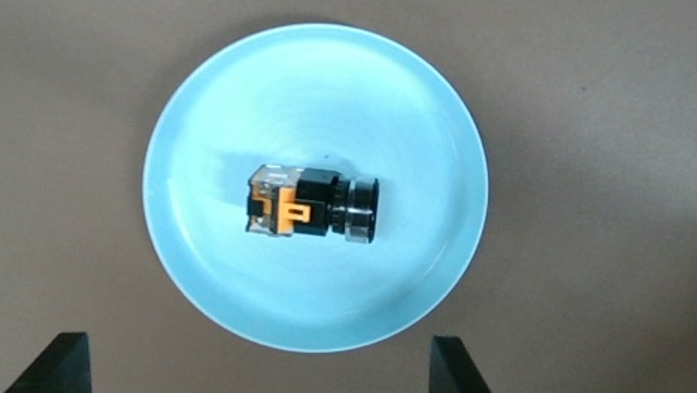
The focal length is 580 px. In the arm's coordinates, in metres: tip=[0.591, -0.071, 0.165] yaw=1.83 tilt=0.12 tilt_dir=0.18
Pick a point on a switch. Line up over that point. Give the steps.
Switch: pixel (309, 208)
Spot straight below the gripper: (278, 216)
Error right in the picture ≈ 0.016 m
Error up in the picture ≈ 0.005 m
Picture right, in the arm's axes = (cos(yaw), sin(yaw)) = (cos(1.83), sin(1.83)) = (-0.256, 0.967)
Picture up, in the arm's axes = (-sin(yaw), cos(yaw)) = (-0.967, -0.256)
Move = error right × picture right + error up × picture up = 0.016 × (-0.256, 0.967) + 0.005 × (-0.967, -0.256) = (-0.009, 0.014) m
Target = tip + move = (0.591, -0.071) + (-0.009, 0.014) = (0.582, -0.057) m
Distance to move = √((-0.009)² + 0.014²) = 0.017 m
Lined up to begin with (within 0.02 m)? 0.017 < 0.02, so yes
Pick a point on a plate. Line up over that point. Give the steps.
Plate: pixel (306, 97)
Spot straight below the gripper: (278, 216)
Error right in the picture ≈ 0.015 m
Error up in the picture ≈ 0.057 m
Picture right, in the arm's axes = (cos(yaw), sin(yaw)) = (cos(1.83), sin(1.83)) = (-0.256, 0.967)
Picture up, in the arm's axes = (-sin(yaw), cos(yaw)) = (-0.967, -0.256)
Move = error right × picture right + error up × picture up = 0.015 × (-0.256, 0.967) + 0.057 × (-0.967, -0.256) = (-0.059, 0.000) m
Target = tip + move = (0.591, -0.071) + (-0.059, 0.000) = (0.532, -0.071) m
Distance to move = √((-0.059)² + 0.000²) = 0.059 m
Lined up to begin with (within 0.02 m)? 0.059 ≥ 0.02, so no
